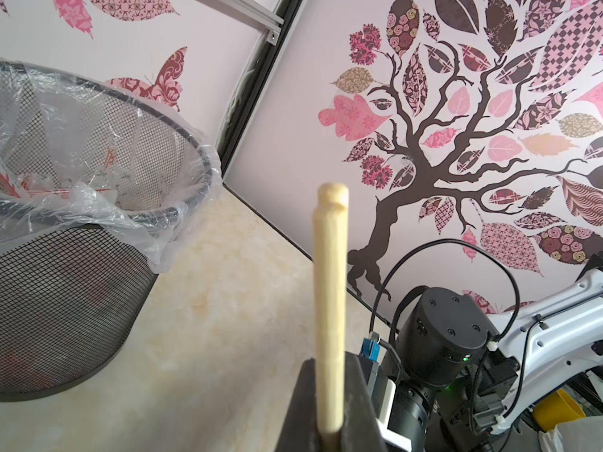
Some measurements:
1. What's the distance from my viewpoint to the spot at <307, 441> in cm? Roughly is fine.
7 cm
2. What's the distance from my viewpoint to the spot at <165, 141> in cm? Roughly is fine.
40 cm
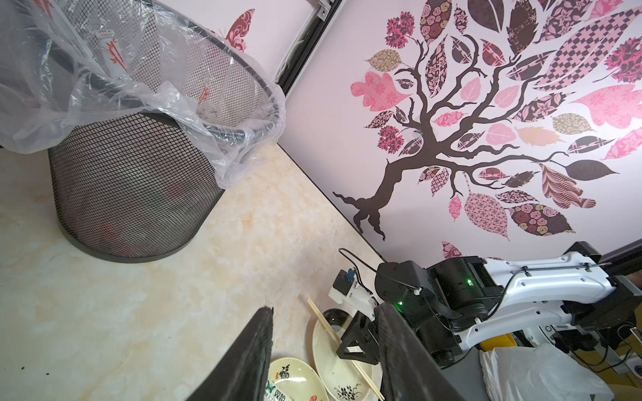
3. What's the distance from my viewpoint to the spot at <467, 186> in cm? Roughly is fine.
69 cm
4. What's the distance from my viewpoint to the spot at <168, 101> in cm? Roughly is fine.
17 cm
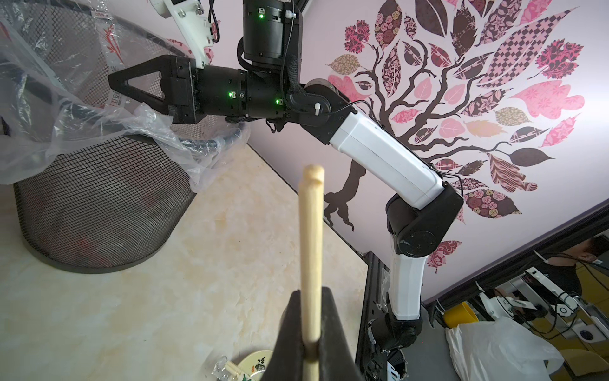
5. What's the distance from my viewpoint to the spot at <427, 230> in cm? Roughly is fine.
33 cm
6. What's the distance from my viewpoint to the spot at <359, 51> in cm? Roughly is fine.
68 cm
